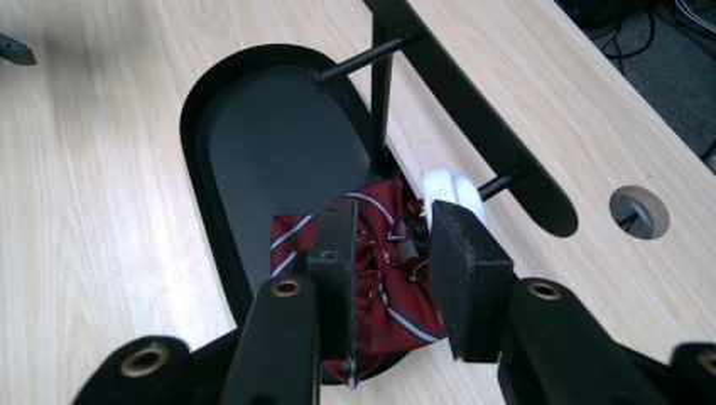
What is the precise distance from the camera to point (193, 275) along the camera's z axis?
289 millimetres

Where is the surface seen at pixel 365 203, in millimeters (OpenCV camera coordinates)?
(6, 1, 288)

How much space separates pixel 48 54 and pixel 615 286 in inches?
22.69

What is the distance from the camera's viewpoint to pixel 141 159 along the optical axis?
330mm

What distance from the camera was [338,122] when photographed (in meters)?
0.340

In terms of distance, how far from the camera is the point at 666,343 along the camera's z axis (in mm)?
272

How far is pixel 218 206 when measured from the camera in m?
0.309

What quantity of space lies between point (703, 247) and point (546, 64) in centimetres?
21.4

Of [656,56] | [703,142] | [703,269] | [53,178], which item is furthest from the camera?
[656,56]

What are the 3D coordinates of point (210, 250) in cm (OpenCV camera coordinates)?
(-11.9, 3.9, 29.6)

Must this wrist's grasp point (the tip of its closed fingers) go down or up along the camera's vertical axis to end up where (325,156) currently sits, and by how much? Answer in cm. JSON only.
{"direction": "up", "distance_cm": 4.7}

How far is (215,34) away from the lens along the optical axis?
38.9 cm

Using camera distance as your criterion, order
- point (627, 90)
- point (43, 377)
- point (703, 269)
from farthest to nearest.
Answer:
point (627, 90)
point (703, 269)
point (43, 377)

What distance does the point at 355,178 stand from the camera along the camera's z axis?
317 mm

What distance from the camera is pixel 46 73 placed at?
369 millimetres

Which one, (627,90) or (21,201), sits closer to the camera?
(21,201)

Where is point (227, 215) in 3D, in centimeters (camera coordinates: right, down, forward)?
(-10.9, 1.1, 30.6)

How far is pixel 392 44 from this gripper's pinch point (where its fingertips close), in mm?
71

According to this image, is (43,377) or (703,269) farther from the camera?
(703,269)

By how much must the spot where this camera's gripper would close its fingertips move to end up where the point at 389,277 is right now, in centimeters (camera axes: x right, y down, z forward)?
(1.3, 4.5, 14.0)

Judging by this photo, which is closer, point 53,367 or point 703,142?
point 53,367

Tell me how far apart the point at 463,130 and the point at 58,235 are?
13.20 inches

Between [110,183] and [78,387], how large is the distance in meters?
0.162

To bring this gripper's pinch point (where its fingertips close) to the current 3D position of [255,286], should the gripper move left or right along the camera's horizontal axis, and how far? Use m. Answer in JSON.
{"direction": "left", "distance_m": 0.087}

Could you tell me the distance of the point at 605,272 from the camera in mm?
292

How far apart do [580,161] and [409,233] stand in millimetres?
188

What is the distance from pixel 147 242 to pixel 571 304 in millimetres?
316
